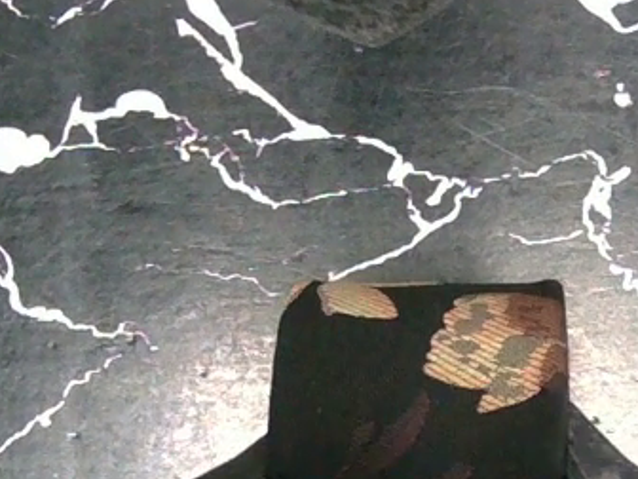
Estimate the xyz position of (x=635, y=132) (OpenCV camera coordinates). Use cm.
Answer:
(6.0, -2.1, 15.2)

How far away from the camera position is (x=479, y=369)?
10.6 centimetres

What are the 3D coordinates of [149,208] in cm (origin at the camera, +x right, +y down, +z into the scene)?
(-3.1, -0.5, 16.6)

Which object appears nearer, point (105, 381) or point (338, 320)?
point (338, 320)

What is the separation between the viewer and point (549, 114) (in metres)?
0.156

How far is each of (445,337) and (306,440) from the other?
0.023 meters

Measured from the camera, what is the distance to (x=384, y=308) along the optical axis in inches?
4.57

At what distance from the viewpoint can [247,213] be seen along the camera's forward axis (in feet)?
0.533

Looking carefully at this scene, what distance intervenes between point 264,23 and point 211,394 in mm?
72

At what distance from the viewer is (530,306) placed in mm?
110

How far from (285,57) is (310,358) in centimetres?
7.3

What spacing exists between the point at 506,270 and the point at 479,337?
4.7cm

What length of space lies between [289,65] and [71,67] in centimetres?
4.2

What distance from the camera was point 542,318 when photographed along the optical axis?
109mm

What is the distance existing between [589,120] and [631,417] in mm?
57

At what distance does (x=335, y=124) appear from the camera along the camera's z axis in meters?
0.162

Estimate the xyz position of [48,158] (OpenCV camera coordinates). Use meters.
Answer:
(-0.050, -0.015, 0.170)

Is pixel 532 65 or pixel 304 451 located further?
pixel 532 65

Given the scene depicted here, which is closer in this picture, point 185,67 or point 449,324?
point 449,324

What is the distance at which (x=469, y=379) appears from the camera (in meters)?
0.106

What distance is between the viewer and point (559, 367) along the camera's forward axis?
105 millimetres
